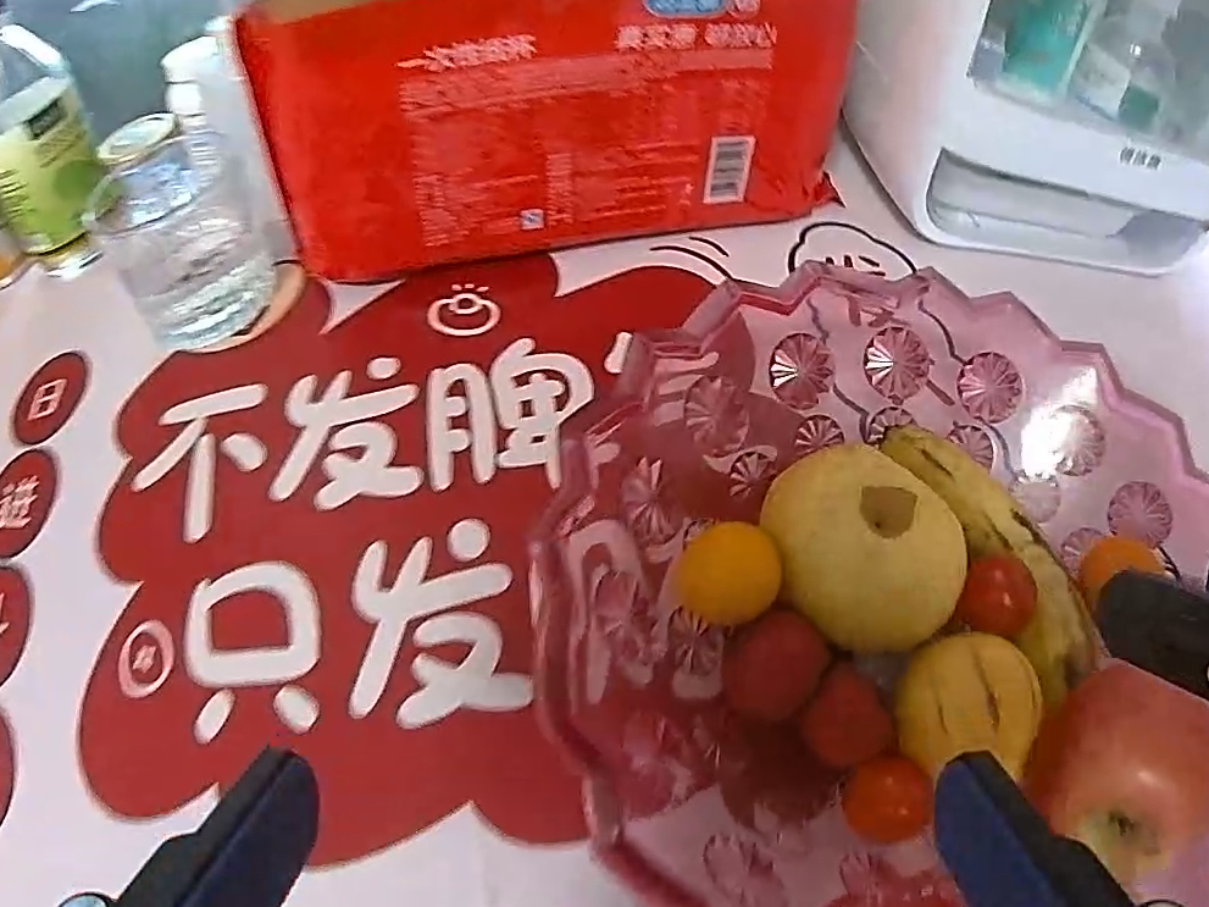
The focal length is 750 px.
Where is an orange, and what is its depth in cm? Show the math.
Position in the image: (732, 565)
Opposite edges: (675, 574), (782, 574)
Size in the image = 782 - 675 = 107 px
Physical size ≈ 3.3 cm
Depth = focal length * physical size / size in the image = 750 * 3.3 / 107 = 23.1 cm
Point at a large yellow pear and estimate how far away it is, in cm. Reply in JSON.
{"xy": [875, 549], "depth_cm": 21.7}
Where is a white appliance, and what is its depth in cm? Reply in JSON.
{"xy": [1092, 15], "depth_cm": 24.6}
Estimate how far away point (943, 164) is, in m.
0.33
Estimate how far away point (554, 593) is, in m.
0.20
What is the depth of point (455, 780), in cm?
23.9
